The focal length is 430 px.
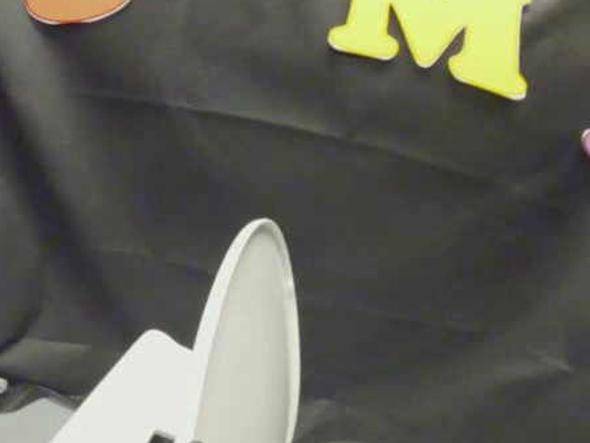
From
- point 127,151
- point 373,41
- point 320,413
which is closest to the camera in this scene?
point 373,41

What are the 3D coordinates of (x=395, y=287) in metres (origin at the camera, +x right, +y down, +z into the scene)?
(0.229, 0.158, 0.930)

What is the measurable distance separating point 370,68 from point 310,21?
6.04 inches

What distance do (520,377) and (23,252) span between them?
137.6 centimetres

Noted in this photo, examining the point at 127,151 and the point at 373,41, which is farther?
the point at 127,151

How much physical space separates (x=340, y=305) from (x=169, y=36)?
77.4 cm

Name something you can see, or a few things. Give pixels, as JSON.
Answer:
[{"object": "toilet lid", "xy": [251, 342]}]

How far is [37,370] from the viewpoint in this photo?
1.034 m

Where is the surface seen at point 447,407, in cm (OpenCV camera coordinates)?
(43.9, 53.6, 99.4)

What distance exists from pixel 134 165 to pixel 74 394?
81.9 cm

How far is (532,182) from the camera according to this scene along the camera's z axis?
2.639 ft

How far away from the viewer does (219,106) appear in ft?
2.786

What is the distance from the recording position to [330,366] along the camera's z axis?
3.334 ft

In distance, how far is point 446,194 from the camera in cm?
84.9

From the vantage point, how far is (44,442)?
2.829 feet

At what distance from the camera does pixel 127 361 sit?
1.421ft

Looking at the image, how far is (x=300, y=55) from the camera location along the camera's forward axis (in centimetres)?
79.0

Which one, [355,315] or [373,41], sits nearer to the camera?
[373,41]
